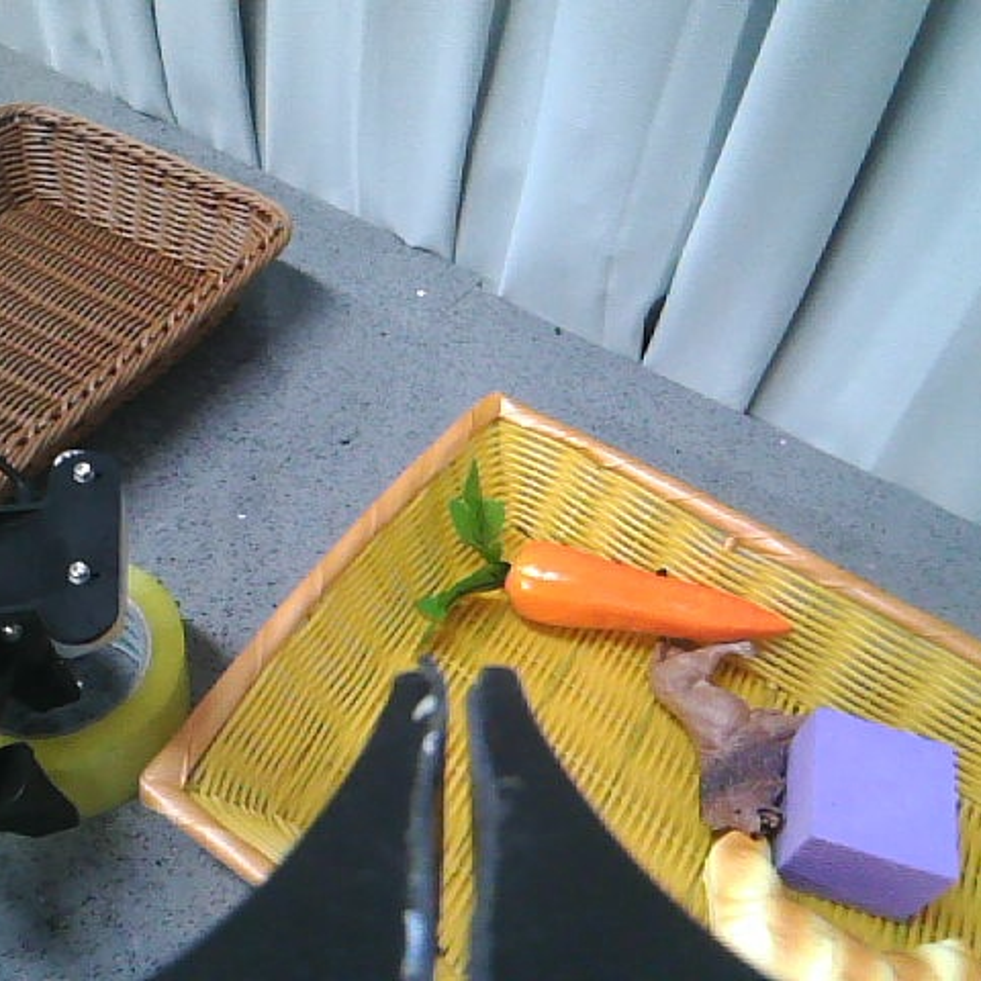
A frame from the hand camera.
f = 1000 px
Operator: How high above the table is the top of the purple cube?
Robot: 6.9 centimeters
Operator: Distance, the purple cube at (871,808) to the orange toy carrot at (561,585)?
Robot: 16.4 centimeters
